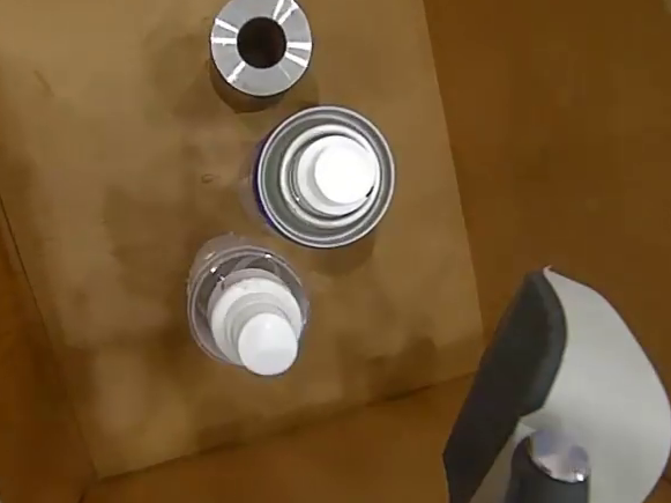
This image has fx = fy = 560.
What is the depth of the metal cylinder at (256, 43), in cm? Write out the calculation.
Physical span ≈ 3.9 cm
Endpoints: (209, 43), (312, 43)
Span in pixels = 312 - 209 = 103 px
Depth = focal length · physical span / span in pixels = 560 · 3.9 / 103 = 21.2 cm
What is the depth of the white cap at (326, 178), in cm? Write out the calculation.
Physical span ≈ 2.5 cm
Endpoints: (298, 190), (376, 159)
Span in pixels = √((376 - 298)² + (190 - 159)²) = 84 px
Depth = focal length · physical span / span in pixels = 560 · 2.5 / 84 = 16.7 cm
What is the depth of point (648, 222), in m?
0.17
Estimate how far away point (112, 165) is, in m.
0.27
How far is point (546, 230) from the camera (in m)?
0.22
